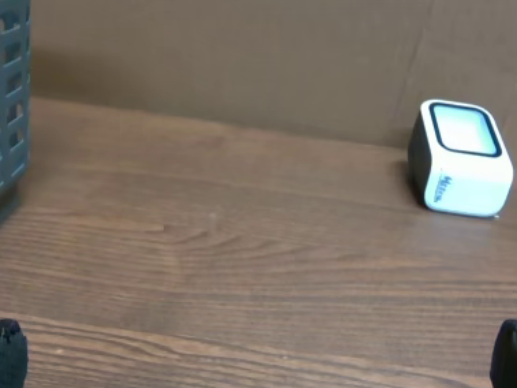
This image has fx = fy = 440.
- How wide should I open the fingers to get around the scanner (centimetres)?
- 11.6 centimetres
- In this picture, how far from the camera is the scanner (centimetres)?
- 47.1 centimetres
